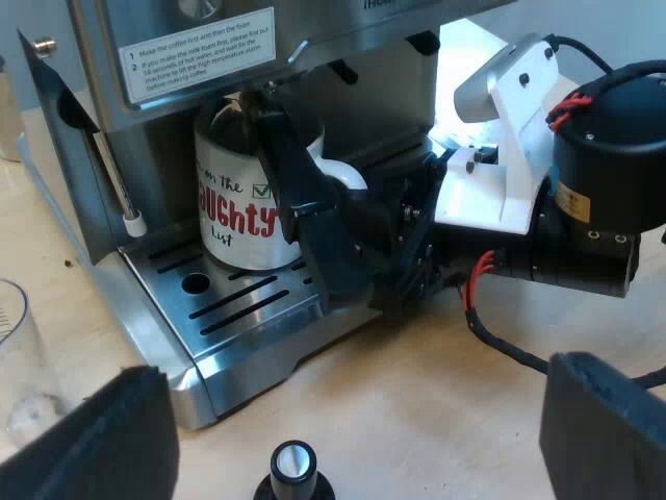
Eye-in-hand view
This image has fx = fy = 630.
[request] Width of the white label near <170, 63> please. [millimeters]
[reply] 23 mm
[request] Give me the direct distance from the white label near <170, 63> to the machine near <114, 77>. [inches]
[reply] 0.9 in
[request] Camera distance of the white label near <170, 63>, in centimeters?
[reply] 25.2 cm
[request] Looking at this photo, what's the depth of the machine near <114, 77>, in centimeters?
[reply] 24.1 cm
